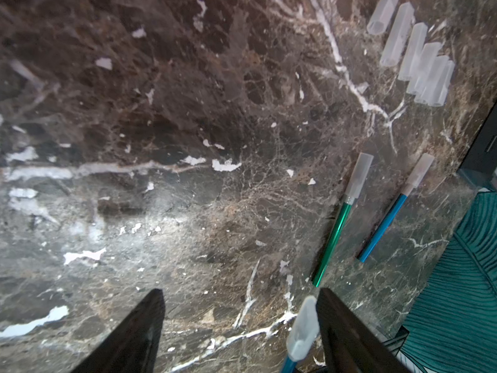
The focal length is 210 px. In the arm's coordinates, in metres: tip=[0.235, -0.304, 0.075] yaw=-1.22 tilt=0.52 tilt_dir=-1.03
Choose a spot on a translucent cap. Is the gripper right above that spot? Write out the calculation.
Translucent cap: pixel (365, 158)
Going straight down, the gripper lands at: (196, 229)
Gap right in the image ≈ 0.162 m
Gap up in the image ≈ 0.028 m
Image right, in the arm's axes = (cos(yaw), sin(yaw)) = (cos(-1.22), sin(-1.22)) = (0.344, -0.939)
Image up, in the arm's axes = (-sin(yaw), cos(yaw)) = (0.939, 0.344)
Move = gap right * image right + gap up * image up = 0.162 * (0.344, -0.939) + 0.028 * (0.939, 0.344) = (0.082, -0.142) m
Goal = tip + move = (0.235, -0.304) + (0.082, -0.142) = (0.317, -0.446) m
Length of the move = sqrt(0.082^2 + (-0.142)^2) = 0.164 m
Lined up (within 0.02 m)? 0.164 >= 0.02, so no
